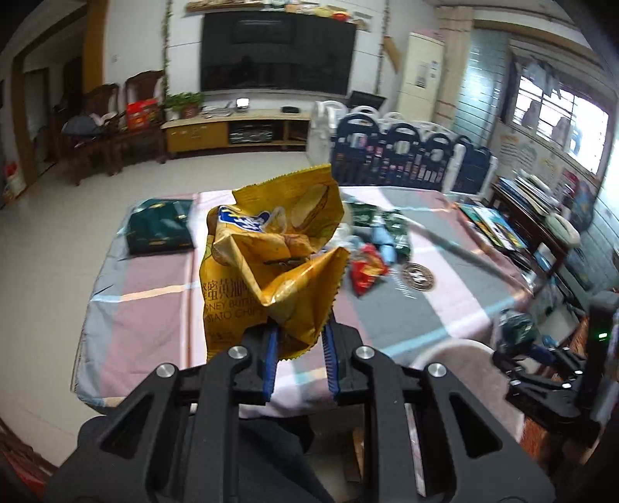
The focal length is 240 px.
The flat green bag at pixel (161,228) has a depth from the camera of 41.2 centimetres.
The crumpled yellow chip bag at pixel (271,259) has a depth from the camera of 9.9 centimetres.
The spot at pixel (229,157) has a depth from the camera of 214.2 centimetres.
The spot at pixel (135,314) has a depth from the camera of 31.8 centimetres.
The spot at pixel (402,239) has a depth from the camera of 48.7 centimetres.
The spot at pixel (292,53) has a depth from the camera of 190.3 centimetres.
